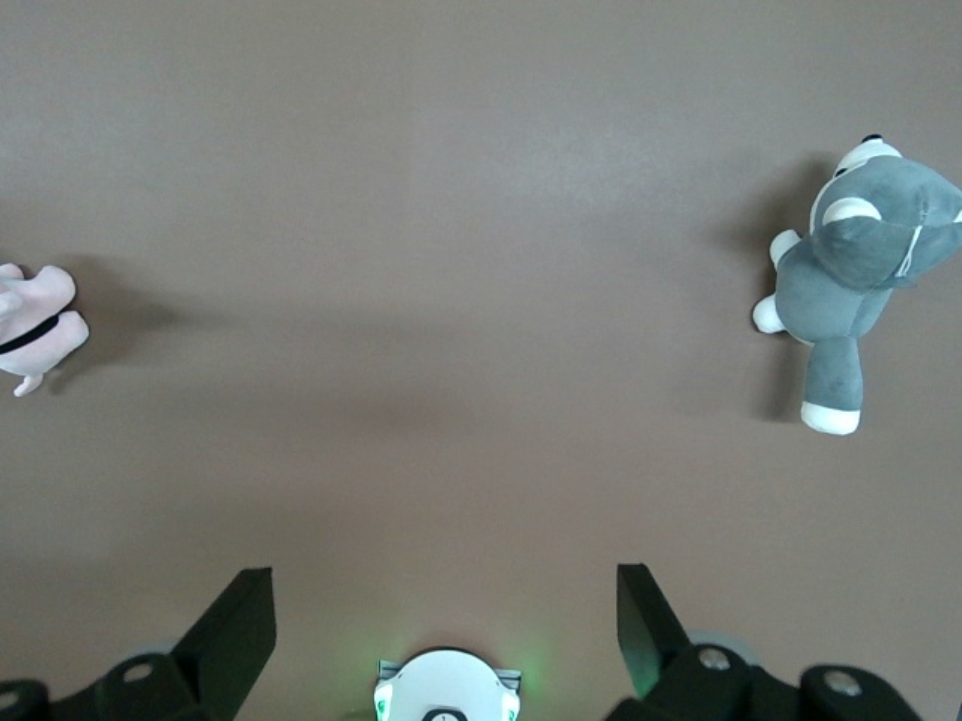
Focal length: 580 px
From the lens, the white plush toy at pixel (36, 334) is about 59.8 cm away.
